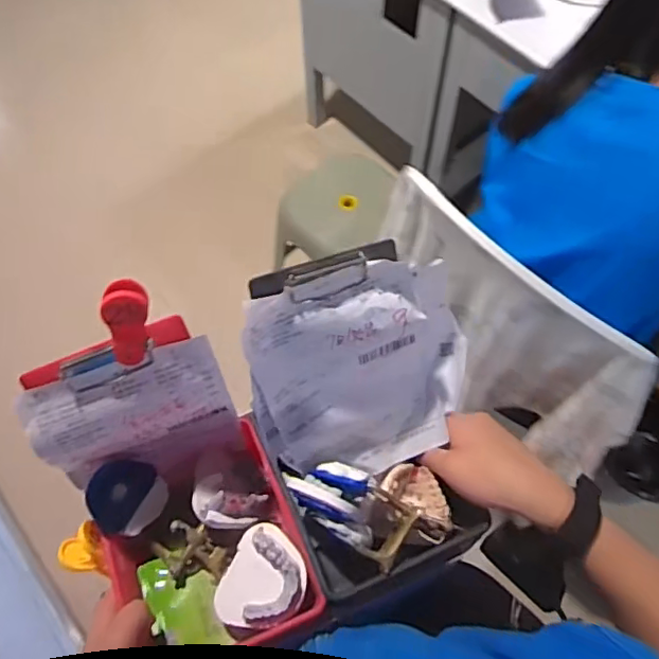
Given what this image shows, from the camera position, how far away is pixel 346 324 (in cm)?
47.7

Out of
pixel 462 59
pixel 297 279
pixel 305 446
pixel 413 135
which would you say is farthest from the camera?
pixel 413 135

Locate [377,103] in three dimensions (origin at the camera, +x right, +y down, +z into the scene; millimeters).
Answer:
(156, -732, 1961)

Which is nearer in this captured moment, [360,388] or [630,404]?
[360,388]

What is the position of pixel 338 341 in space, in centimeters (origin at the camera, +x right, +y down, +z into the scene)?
(0.7, 1.0, 48.1)

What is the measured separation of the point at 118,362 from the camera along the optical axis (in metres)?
0.45

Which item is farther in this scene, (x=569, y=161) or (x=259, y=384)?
(x=569, y=161)

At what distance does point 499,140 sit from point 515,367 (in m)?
0.41

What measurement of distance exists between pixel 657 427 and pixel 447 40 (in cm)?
115.5

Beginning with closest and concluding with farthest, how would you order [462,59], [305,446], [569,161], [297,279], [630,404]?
1. [297,279]
2. [305,446]
3. [630,404]
4. [569,161]
5. [462,59]

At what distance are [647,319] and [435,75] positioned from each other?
35.87 inches

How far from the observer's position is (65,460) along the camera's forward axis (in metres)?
0.48

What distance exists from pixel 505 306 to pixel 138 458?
60.9 cm

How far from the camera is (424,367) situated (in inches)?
21.31

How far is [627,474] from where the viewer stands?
1.53m

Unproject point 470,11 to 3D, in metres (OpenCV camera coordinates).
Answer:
(0.325, -0.731, 1.390)

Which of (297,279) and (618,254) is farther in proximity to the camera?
(618,254)

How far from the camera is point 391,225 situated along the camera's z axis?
1.04m

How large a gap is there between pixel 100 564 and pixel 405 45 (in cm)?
153.4

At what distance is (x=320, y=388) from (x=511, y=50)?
47.05 inches

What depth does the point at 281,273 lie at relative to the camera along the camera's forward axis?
448 mm

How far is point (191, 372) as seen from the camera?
468 millimetres

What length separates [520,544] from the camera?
0.49 metres
